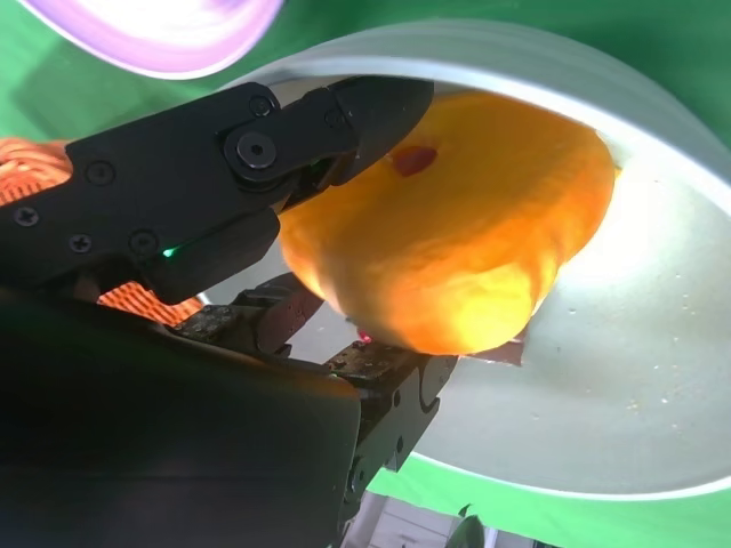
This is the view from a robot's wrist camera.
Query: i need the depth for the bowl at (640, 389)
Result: Approximately 175 mm
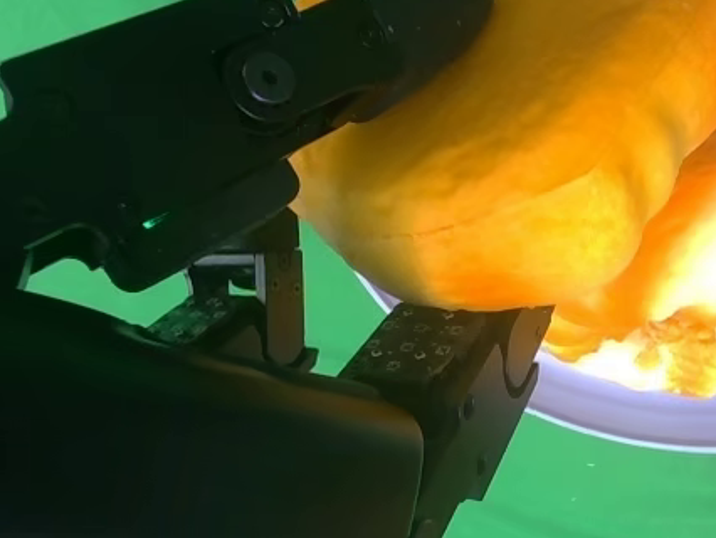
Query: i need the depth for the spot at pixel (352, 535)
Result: Approximately 70 mm
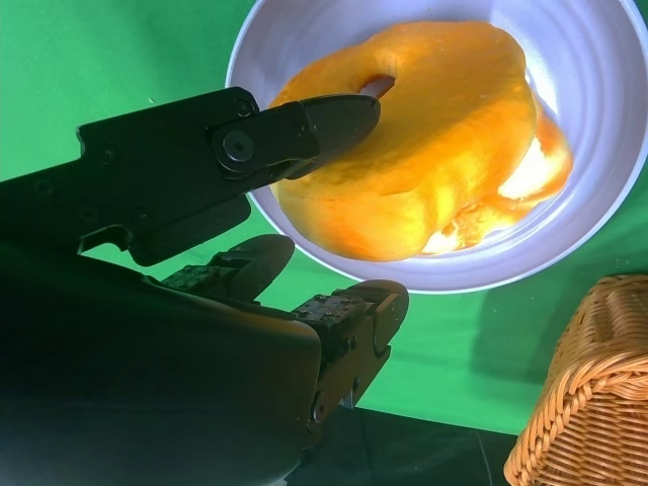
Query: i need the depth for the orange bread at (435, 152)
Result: Approximately 116 mm
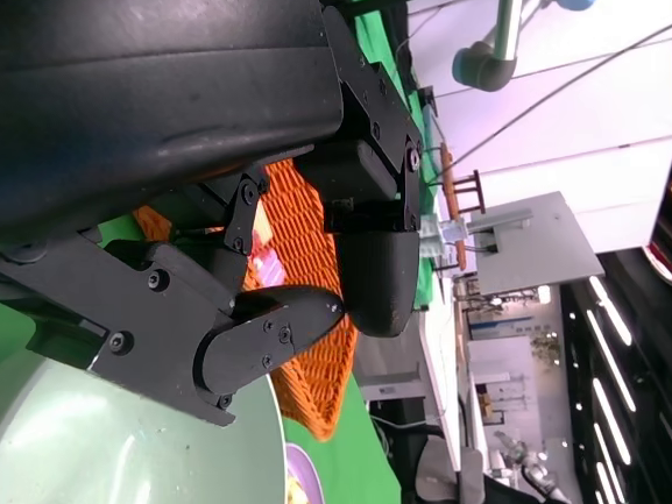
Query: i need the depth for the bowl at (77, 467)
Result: Approximately 250 mm
